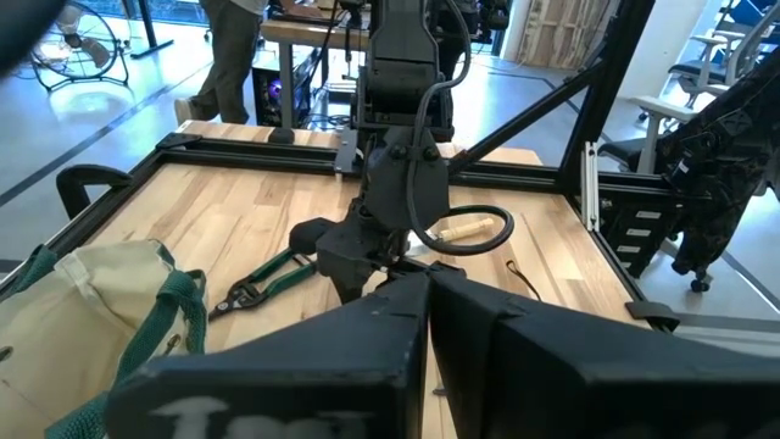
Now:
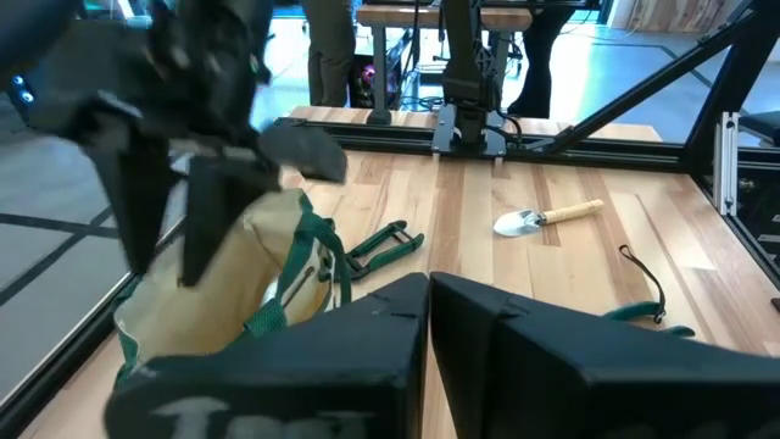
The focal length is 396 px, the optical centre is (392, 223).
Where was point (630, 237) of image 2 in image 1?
[516, 253]
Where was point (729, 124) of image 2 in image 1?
[590, 152]
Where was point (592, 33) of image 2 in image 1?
[488, 63]
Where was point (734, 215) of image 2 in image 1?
[597, 230]
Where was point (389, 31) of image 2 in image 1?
[296, 47]
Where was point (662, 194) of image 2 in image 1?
[542, 213]
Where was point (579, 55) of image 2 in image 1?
[478, 82]
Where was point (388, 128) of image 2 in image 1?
[290, 147]
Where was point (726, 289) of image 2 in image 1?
[592, 296]
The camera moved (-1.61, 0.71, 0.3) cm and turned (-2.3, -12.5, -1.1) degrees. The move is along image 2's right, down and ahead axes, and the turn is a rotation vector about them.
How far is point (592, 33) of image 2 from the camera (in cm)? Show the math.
In image 1: (488, 63)
Lens distortion: small
Corrected for the turn = (488, 63) rotated by (2.3, 12.5, 1.1) degrees = (593, 33)
Parallax in x = 593 − 592 = 1 px, too small to triangulate
Depth by eye ≈ 427.6 cm
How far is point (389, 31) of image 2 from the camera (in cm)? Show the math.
In image 1: (296, 47)
Lens distortion: small
Corrected for the turn = (296, 47) rotated by (2.3, 12.5, 1.1) degrees = (387, 32)
Parallax in x = 387 − 389 = -2 px, too small to triangulate
Depth by eye ≈ 220.4 cm
